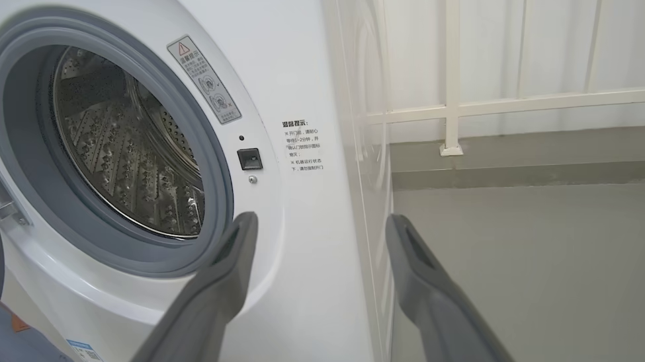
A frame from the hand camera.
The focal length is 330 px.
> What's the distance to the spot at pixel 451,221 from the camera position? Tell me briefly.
In this image, the depth of the spot at pixel 451,221 is roughly 893mm.
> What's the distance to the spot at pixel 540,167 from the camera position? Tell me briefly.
In this image, the depth of the spot at pixel 540,167 is roughly 927mm.
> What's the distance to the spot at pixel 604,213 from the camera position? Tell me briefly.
In this image, the depth of the spot at pixel 604,213 is roughly 800mm.
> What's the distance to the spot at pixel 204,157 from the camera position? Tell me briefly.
In this image, the depth of the spot at pixel 204,157 is roughly 320mm.
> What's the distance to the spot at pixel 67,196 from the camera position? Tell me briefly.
In this image, the depth of the spot at pixel 67,196 is roughly 461mm.
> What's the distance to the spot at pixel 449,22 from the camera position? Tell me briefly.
In this image, the depth of the spot at pixel 449,22 is roughly 860mm.
